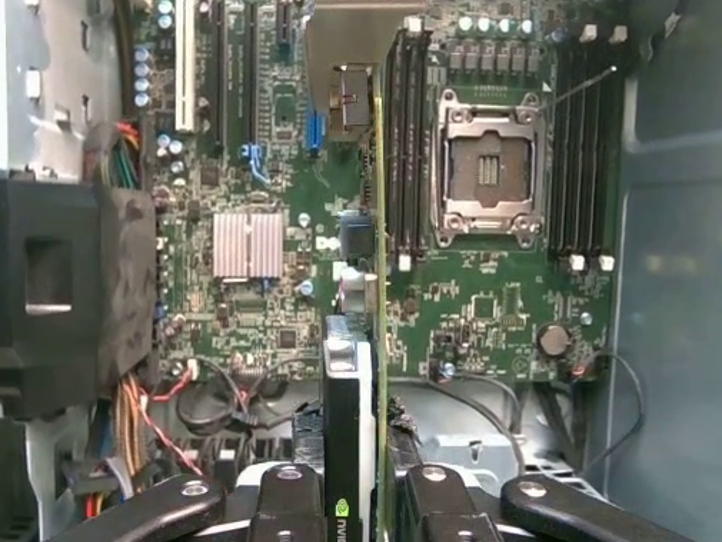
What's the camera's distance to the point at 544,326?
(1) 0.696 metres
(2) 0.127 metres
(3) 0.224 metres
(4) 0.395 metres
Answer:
(4) 0.395 metres
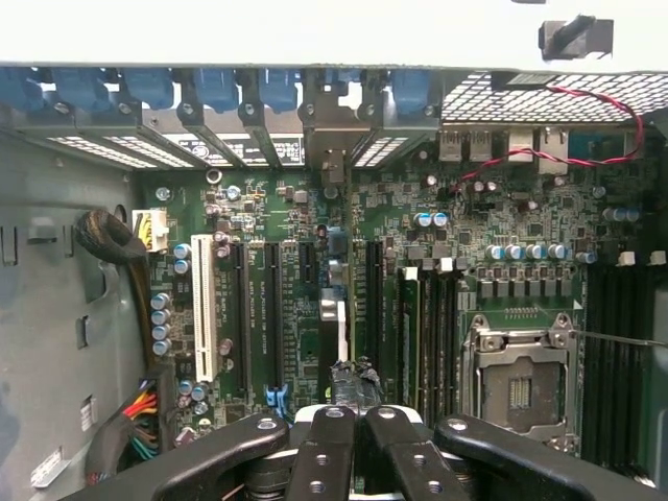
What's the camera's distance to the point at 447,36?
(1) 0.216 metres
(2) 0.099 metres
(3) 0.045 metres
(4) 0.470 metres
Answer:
(2) 0.099 metres
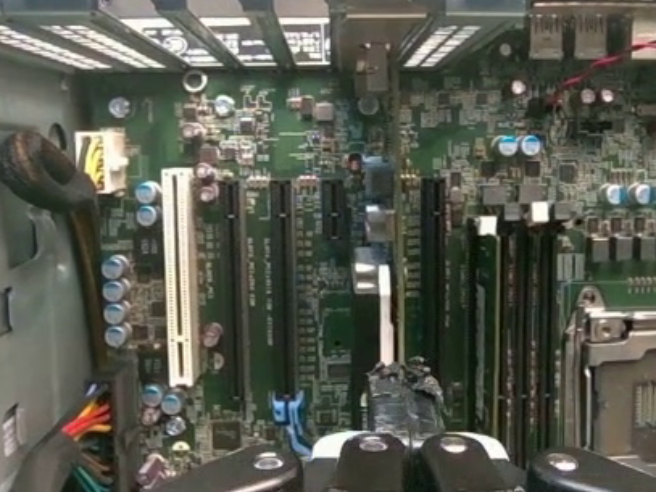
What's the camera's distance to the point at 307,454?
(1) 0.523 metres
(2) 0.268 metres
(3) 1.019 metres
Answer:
(2) 0.268 metres
